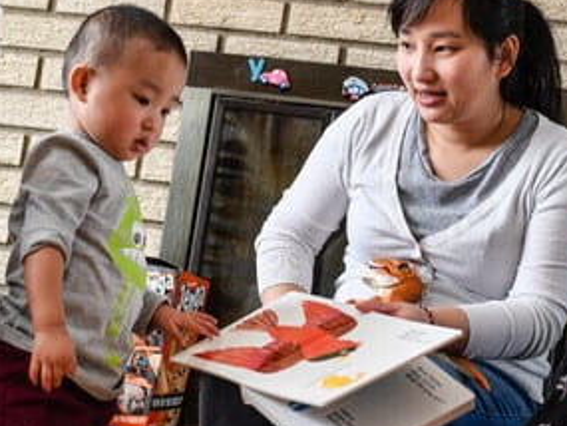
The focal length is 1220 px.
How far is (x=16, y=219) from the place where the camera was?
1.49m

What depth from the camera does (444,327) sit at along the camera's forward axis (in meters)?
1.38

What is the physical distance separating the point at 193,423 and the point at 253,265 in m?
0.36

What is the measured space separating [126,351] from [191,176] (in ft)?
3.86

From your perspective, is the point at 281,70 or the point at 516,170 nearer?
the point at 516,170

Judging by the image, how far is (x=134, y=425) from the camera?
7.95 feet

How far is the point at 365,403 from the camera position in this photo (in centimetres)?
131

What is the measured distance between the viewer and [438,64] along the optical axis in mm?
1574

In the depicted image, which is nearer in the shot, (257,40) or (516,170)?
(516,170)

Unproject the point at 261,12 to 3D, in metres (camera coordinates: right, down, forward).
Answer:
(-0.05, -0.45, 2.78)

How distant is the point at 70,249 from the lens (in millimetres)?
1466

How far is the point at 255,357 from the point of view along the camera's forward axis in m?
1.35

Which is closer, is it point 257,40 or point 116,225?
point 116,225

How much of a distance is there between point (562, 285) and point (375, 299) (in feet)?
0.80

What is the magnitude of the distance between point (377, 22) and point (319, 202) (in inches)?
44.8

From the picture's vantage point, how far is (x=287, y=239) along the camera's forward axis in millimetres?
1697

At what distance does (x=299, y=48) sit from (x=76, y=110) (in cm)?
125

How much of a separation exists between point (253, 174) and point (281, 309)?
49.9 inches

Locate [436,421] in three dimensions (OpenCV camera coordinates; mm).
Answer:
(158, 215, 1257)

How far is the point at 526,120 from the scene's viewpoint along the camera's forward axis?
5.42ft

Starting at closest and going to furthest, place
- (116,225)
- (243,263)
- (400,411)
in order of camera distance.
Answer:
(400,411) → (116,225) → (243,263)

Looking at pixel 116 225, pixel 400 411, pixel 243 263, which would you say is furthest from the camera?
pixel 243 263

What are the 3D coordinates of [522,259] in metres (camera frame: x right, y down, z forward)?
(0.31, 0.06, 1.56)
